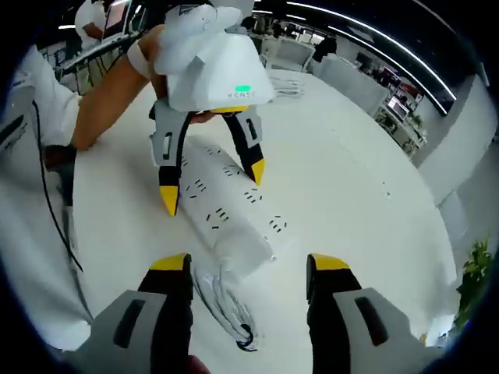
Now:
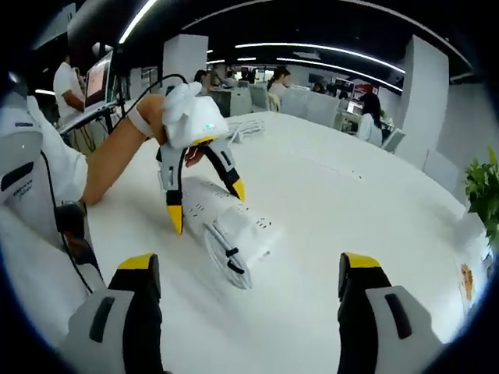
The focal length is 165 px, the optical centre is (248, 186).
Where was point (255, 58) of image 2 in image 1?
[305, 19]
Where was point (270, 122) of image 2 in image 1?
[310, 88]
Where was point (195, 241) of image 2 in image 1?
[189, 226]
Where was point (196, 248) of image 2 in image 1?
[188, 237]
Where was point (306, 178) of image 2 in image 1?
[336, 170]
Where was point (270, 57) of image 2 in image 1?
[321, 23]
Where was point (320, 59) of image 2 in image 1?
[373, 43]
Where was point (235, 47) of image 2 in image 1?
[287, 3]
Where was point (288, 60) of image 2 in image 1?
[340, 31]
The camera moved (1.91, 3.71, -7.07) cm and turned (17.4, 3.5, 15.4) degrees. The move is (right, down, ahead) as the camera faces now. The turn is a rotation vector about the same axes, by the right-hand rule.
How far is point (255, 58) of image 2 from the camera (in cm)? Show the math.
Same point in image 1: (305, 19)
Lens distortion: too large to triangulate
Depth ~ 398.4 cm
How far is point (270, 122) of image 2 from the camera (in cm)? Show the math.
Same point in image 1: (310, 88)
Lens distortion: too large to triangulate
Depth ~ 82.3 cm
